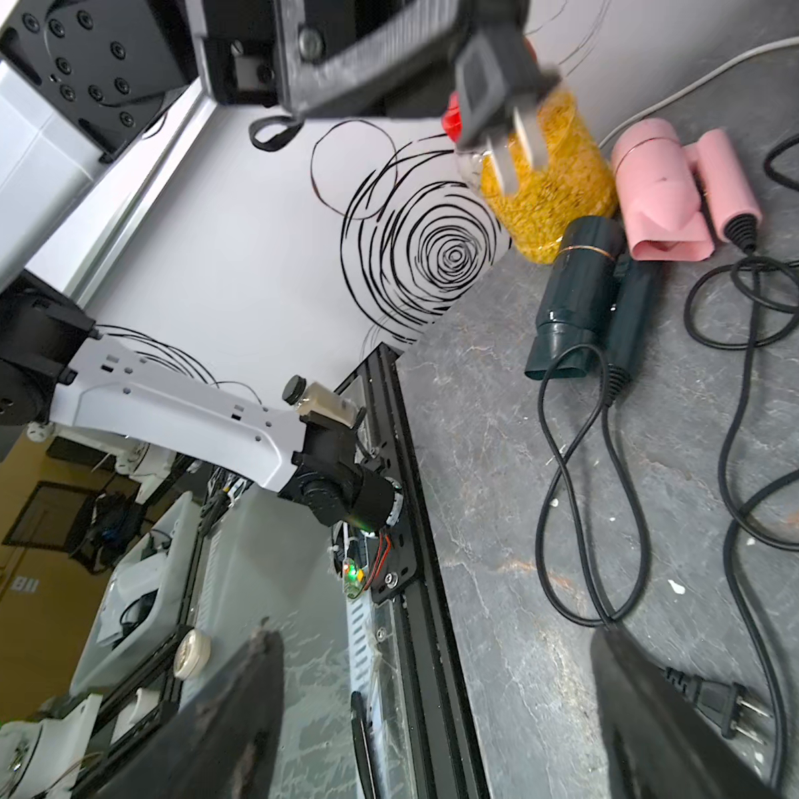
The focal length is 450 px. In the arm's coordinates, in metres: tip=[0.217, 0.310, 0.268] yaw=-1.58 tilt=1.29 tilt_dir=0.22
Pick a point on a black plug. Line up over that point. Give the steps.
Black plug: at (719, 700)
Spot straight below the gripper: (736, 770)
Error right in the picture ≈ 0.006 m, after correcting for the viewing angle (in raw pixels, the point is left of the landing spot)
Error up in the picture ≈ 0.028 m
Picture right, in the arm's axes = (cos(yaw), sin(yaw)) = (cos(-1.58), sin(-1.58)) = (-0.009, -1.000)
Picture up, in the arm's axes = (-sin(yaw), cos(yaw)) = (1.000, -0.009)
Move = error right * picture right + error up * picture up = 0.006 * (-0.009, -1.000) + 0.028 * (1.000, -0.009) = (0.028, -0.006) m
Target = tip + move = (0.217, 0.310) + (0.028, -0.006) = (0.245, 0.304) m
Length of the move = sqrt(0.028^2 + (-0.006)^2) = 0.029 m
Lined up before moving (within 0.02 m)? 0.029 >= 0.02, so no
